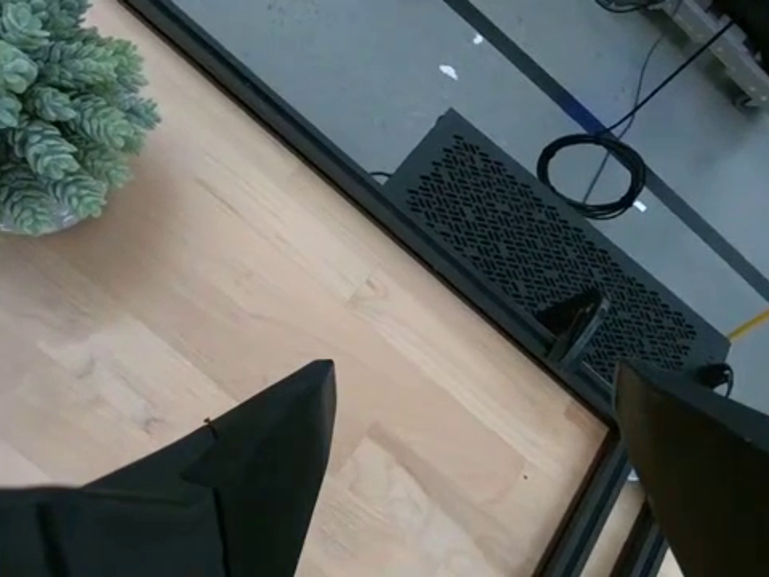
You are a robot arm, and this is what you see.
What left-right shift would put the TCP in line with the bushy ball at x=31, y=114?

20.1 centimetres left

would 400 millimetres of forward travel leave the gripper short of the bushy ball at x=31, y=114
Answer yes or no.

no

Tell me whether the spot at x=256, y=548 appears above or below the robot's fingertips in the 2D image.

below

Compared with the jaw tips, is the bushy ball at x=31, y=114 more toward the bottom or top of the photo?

top

